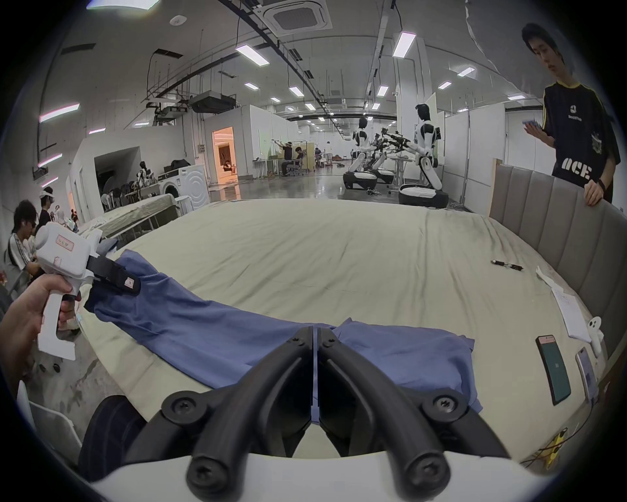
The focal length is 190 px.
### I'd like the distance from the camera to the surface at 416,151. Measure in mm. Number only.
1881

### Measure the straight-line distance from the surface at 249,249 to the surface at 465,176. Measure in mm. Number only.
3636

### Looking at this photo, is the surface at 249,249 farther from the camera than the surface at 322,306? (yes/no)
Yes.

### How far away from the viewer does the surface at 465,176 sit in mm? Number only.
2371

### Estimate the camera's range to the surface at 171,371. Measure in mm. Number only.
194

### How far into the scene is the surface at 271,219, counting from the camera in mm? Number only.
774

